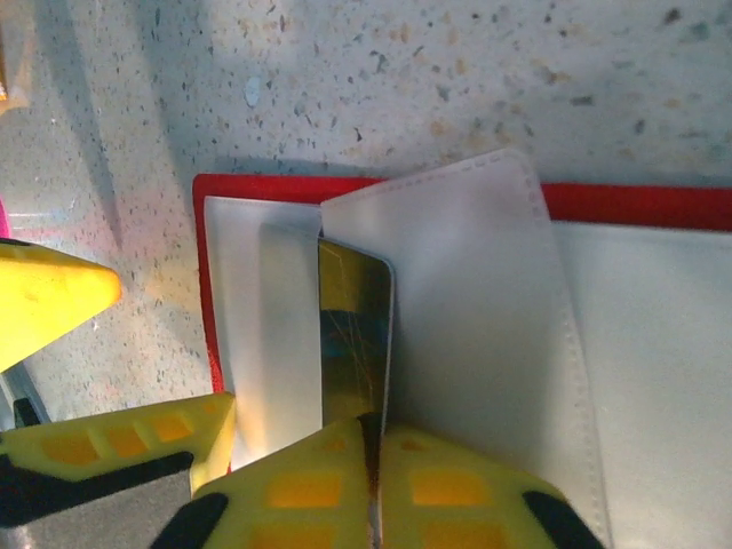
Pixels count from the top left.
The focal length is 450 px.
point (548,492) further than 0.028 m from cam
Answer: yes
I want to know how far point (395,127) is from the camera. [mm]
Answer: 93 mm
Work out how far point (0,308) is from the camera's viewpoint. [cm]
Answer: 16.7 cm
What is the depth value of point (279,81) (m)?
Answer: 0.115 m
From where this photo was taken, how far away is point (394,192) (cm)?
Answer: 9.2 cm
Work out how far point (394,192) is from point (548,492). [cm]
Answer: 6.0 cm
